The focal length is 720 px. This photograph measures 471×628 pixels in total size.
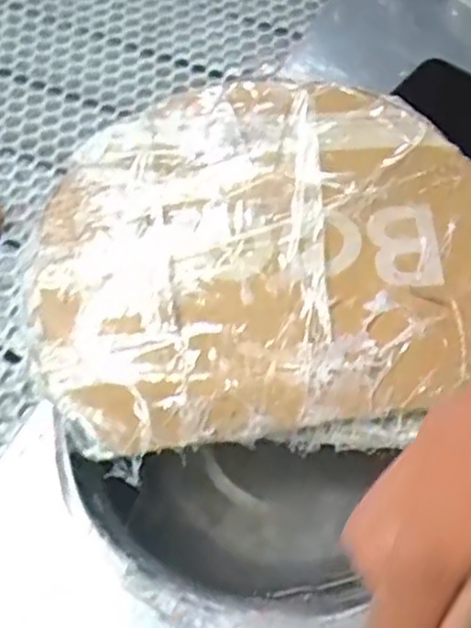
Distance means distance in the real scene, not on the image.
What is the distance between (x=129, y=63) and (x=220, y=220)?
0.260 metres

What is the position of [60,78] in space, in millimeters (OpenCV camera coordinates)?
(-130, -177, 558)

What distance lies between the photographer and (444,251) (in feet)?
1.099

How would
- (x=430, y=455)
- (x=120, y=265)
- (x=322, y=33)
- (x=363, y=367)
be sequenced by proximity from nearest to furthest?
(x=430, y=455), (x=363, y=367), (x=120, y=265), (x=322, y=33)

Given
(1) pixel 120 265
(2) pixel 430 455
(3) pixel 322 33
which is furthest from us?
(3) pixel 322 33

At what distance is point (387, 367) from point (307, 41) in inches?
13.11

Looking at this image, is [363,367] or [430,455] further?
[363,367]

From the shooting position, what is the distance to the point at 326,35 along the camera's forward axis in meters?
0.539

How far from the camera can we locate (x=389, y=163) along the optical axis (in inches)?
14.25

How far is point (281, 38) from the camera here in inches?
22.01

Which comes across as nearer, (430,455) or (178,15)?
(430,455)

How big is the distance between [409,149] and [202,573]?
0.228 m

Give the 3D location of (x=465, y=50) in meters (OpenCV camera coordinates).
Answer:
(0.168, -0.193, 0.515)

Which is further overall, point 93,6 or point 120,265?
point 93,6

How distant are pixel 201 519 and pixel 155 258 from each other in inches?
4.90

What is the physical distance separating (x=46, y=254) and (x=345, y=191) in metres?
0.148

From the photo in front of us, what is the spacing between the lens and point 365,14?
21.11 inches

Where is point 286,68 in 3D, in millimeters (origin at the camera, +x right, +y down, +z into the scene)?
(39, -185, 541)

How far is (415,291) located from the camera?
0.327 meters

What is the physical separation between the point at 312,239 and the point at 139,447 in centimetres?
12.5

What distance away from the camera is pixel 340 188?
0.359 meters

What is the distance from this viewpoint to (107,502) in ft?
1.041

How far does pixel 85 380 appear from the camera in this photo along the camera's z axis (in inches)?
12.54
